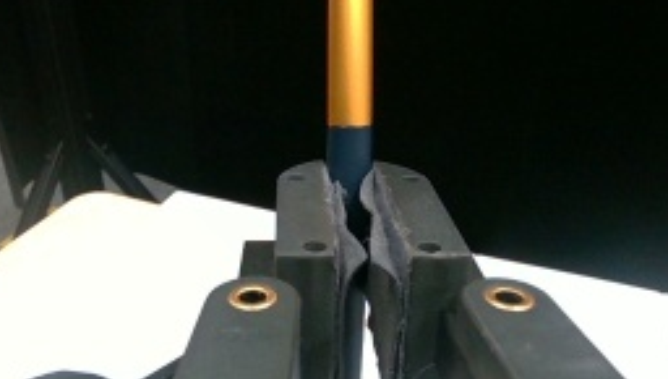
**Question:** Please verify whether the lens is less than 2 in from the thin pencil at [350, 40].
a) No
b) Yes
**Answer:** a

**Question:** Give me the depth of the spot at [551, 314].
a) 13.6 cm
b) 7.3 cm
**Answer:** b

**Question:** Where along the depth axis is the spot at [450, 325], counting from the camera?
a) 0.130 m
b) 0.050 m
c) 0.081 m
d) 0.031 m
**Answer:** c

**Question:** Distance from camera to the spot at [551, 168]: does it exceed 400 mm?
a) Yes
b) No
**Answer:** a

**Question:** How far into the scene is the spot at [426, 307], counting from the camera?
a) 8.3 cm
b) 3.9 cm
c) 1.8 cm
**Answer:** a

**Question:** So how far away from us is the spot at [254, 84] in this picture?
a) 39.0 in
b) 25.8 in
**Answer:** a

